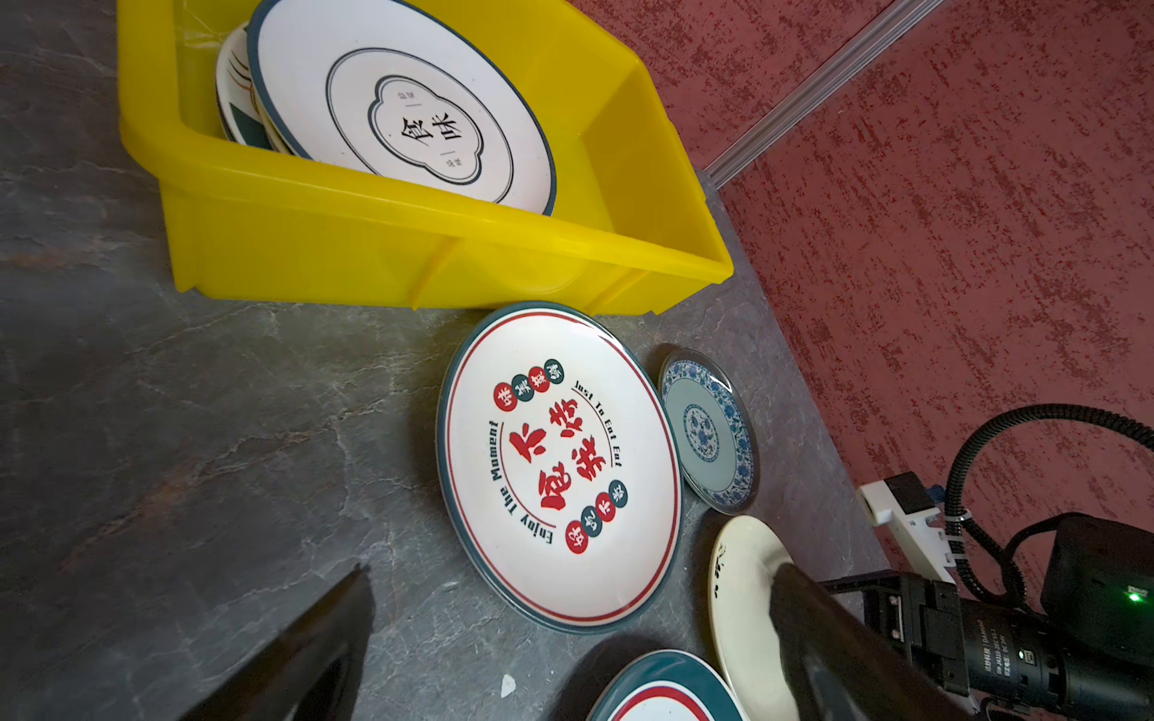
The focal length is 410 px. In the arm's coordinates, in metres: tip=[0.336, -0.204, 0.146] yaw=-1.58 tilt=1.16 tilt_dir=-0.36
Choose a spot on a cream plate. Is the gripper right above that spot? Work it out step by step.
Cream plate: pixel (751, 554)
Spot straight below the gripper: (384, 617)
Offset right in the picture ≈ 0.307 m
Offset up in the picture ≈ 0.049 m
Picture right, in the arm's axes = (cos(yaw), sin(yaw)) = (cos(-1.58), sin(-1.58)) = (-0.009, -1.000)
Picture up, in the arm's axes = (-sin(yaw), cos(yaw)) = (1.000, -0.009)
Move = offset right × picture right + offset up × picture up = 0.307 × (-0.009, -1.000) + 0.049 × (1.000, -0.009) = (0.046, -0.307) m
Goal = tip + move = (0.336, -0.204) + (0.046, -0.307) = (0.382, -0.511) m
Distance to move = √(0.046² + (-0.307)²) = 0.310 m
Lined up (within 0.02 m)? 0.310 ≥ 0.02, so no
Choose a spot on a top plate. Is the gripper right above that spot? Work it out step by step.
Top plate: pixel (386, 98)
Spot straight below the gripper: (384, 617)
Offset right in the picture ≈ -0.074 m
Offset up in the picture ≈ 0.257 m
Picture right, in the arm's axes = (cos(yaw), sin(yaw)) = (cos(-1.58), sin(-1.58)) = (-0.009, -1.000)
Picture up, in the arm's axes = (-sin(yaw), cos(yaw)) = (1.000, -0.009)
Move = offset right × picture right + offset up × picture up = -0.074 × (-0.009, -1.000) + 0.257 × (1.000, -0.009) = (0.258, 0.072) m
Goal = tip + move = (0.336, -0.204) + (0.258, 0.072) = (0.594, -0.132) m
Distance to move = √(0.258² + 0.072²) = 0.268 m
Lined up (within 0.02 m)? 0.268 ≥ 0.02, so no
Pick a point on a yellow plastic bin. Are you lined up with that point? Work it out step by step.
Yellow plastic bin: pixel (282, 226)
Spot straight below the gripper: (384, 617)
Offset right in the picture ≈ -0.087 m
Offset up in the picture ≈ 0.116 m
Picture right, in the arm's axes = (cos(yaw), sin(yaw)) = (cos(-1.58), sin(-1.58)) = (-0.009, -1.000)
Picture up, in the arm's axes = (-sin(yaw), cos(yaw)) = (1.000, -0.009)
Move = offset right × picture right + offset up × picture up = -0.087 × (-0.009, -1.000) + 0.116 × (1.000, -0.009) = (0.117, 0.086) m
Goal = tip + move = (0.336, -0.204) + (0.117, 0.086) = (0.453, -0.118) m
Distance to move = √(0.117² + 0.086²) = 0.145 m
Lined up (within 0.02 m)? 0.145 ≥ 0.02, so no
